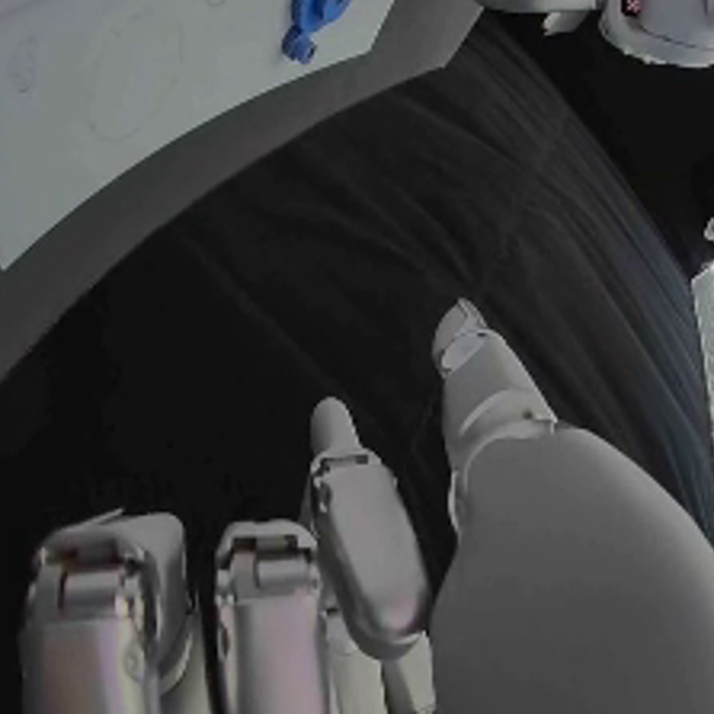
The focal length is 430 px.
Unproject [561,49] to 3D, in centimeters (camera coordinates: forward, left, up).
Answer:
(260.2, -130.1, 180.5)

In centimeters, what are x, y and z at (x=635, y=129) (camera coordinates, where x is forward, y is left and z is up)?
(258.5, -188.1, 142.6)

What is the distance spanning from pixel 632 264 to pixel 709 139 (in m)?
1.436

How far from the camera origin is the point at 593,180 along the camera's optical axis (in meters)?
2.132

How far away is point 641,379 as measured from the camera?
4.780ft

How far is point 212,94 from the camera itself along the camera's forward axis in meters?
0.276

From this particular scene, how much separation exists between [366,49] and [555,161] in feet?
5.866

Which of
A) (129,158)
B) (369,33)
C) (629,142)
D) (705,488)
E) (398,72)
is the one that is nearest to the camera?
(129,158)

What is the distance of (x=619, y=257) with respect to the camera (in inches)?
73.18

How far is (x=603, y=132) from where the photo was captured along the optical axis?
2712mm

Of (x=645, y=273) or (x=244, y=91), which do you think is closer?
(x=244, y=91)

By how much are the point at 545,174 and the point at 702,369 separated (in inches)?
55.42

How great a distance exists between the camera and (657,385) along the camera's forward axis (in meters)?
1.533

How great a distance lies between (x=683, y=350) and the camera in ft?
6.246

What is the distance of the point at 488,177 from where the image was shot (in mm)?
1407

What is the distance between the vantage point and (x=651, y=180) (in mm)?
2682

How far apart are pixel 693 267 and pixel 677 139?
858 mm

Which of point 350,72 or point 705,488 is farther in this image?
point 705,488

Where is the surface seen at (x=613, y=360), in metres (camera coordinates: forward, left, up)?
(1.384, -0.916, 0.024)

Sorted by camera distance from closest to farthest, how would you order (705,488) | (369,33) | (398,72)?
(369,33) → (398,72) → (705,488)

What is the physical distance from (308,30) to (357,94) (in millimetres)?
233

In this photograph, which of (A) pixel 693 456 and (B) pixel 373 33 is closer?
(B) pixel 373 33

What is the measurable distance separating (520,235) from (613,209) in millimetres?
1198
